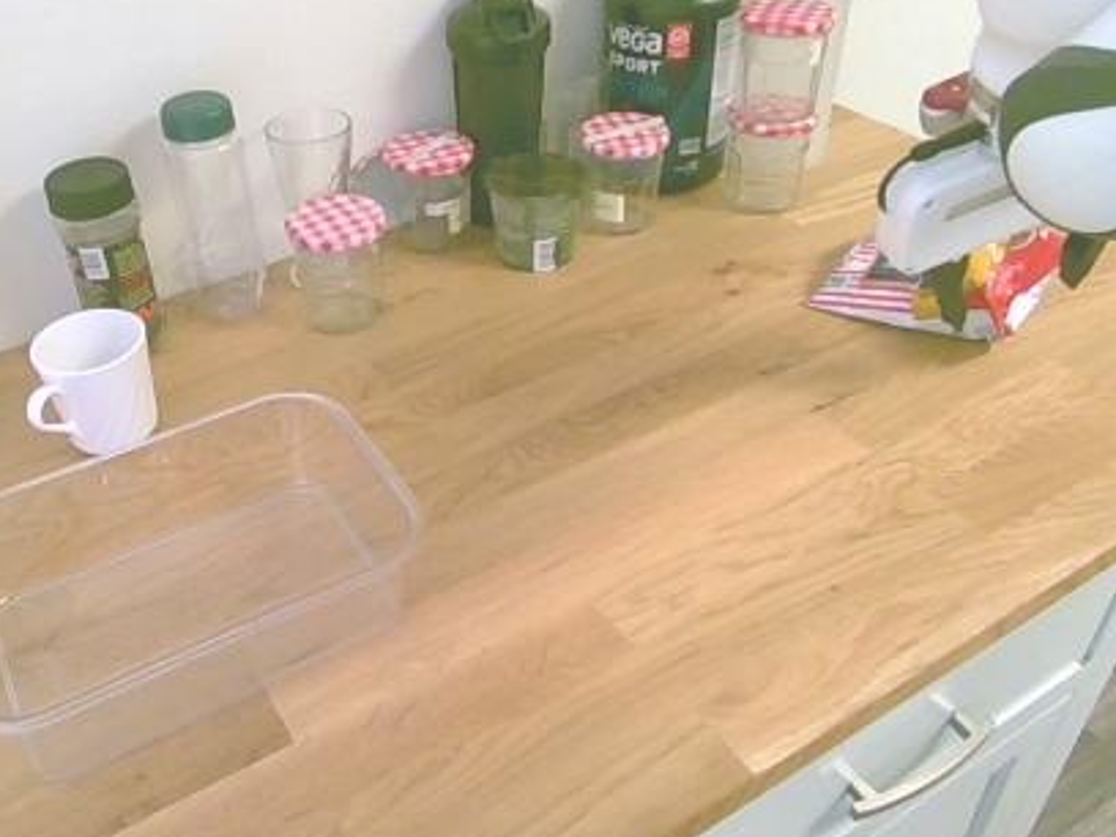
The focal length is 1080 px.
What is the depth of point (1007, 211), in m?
0.675
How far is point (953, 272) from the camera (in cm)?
71.8
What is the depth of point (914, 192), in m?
0.651
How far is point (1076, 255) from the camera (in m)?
0.748
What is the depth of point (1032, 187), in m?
0.511
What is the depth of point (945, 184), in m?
0.646
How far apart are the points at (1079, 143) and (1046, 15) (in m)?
0.113
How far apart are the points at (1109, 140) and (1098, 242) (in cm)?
30.5
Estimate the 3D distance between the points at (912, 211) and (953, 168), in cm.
3.3
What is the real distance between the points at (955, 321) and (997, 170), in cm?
14.4
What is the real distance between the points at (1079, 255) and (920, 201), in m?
0.180
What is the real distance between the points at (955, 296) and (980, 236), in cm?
6.3
